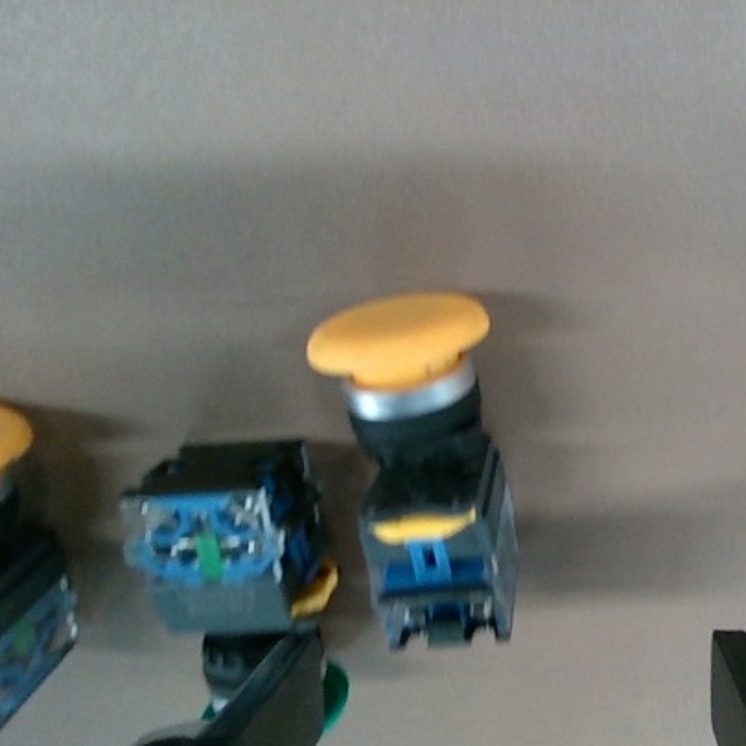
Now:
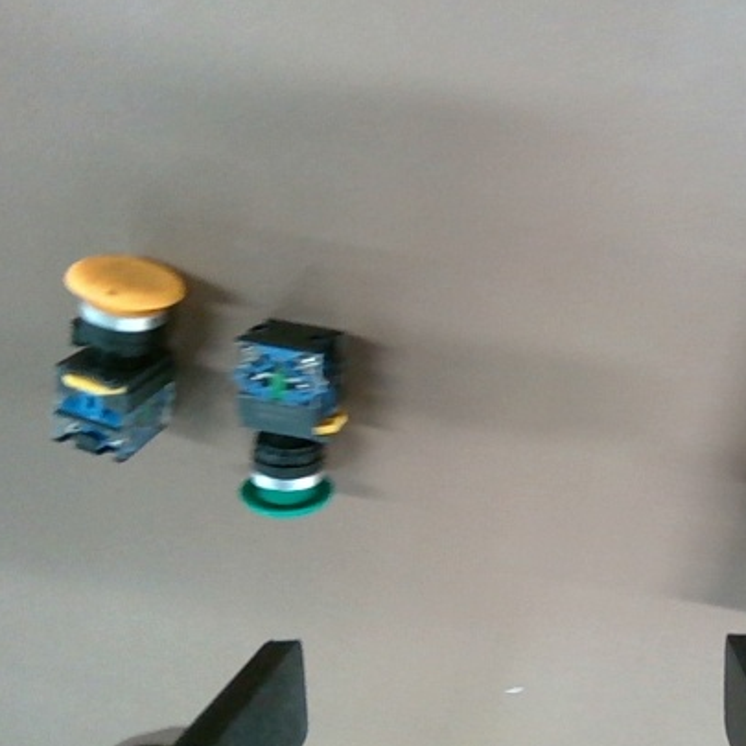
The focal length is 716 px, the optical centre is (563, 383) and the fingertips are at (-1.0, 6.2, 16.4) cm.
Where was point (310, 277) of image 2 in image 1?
[231, 366]
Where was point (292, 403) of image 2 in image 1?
[238, 581]
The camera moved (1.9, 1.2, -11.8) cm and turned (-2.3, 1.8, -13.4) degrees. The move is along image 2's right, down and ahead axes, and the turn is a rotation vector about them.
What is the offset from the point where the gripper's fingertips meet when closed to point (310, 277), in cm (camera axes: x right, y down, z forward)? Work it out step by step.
In image 1: (231, 366)
Lens distortion: small
With the camera's turn undone = (231, 366) rotated by (2.3, -1.8, 13.4) degrees = (219, 256)
Shift in x = 219 − 310 = -91 px
Pixels from centre = 219 − 563 = -344 px
Depth = (focal length × move right − pixels from centre × move ahead) ÷ shift = (716 × 1.9 − (-344) × (-11.8)) ÷ (-91) = (1360.4 − 4059.2) ÷ (-91) = -2698.8 ÷ (-91) = 29.7 cm
Right of the camera = (x − centre x) × depth ÷ focal length = (310 − 563) × 29.7 ÷ 716 = -10.5 cm
Down from the camera = (y − centre y) × depth ÷ focal length = (277 − 383) × 29.7 ÷ 716 = -4.4 cm
From the fingertips = (right, down, depth) − fingertips = (-10.5, -4.4, 29.7) − (-1.0, 6.2, 16.4) = (-9.5, -10.6, 13.3) cm
Between the fingers? no
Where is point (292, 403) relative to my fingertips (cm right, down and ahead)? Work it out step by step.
In image 1: (238, 581)
Lens distortion: small
With the camera's turn undone = (238, 581) rotated by (2.3, -1.8, 13.4) degrees = (179, 470)
Shift in x = 179 − 292 = -113 px
Pixels from centre = 179 − 563 = -384 px
Depth = (focal length × move right − pixels from centre × move ahead) ÷ shift = (716 × 1.9 − (-384) × (-11.8)) ÷ (-113) = (1360.4 − 4531.2) ÷ (-113) = -3170.8 ÷ (-113) = 28.1 cm
Right of the camera = (x − centre x) × depth ÷ focal length = (292 − 563) × 28.1 ÷ 716 = -10.6 cm
Down from the camera = (y − centre y) × depth ÷ focal length = (403 − 383) × 28.1 ÷ 716 = 0.8 cm
From the fingertips = (right, down, depth) − fingertips = (-10.6, 0.8, 28.1) − (-1.0, 6.2, 16.4) = (-9.6, -5.4, 11.7) cm
Between the fingers? no
